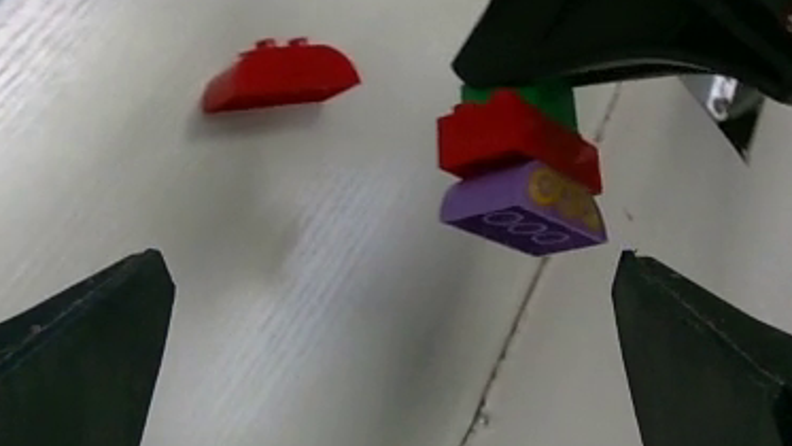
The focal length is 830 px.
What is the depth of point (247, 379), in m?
0.343
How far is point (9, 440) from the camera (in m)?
0.094
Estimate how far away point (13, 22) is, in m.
0.313
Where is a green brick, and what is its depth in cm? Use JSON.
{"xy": [553, 98], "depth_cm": 30.2}
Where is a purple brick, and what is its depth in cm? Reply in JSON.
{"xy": [529, 209], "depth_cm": 27.3}
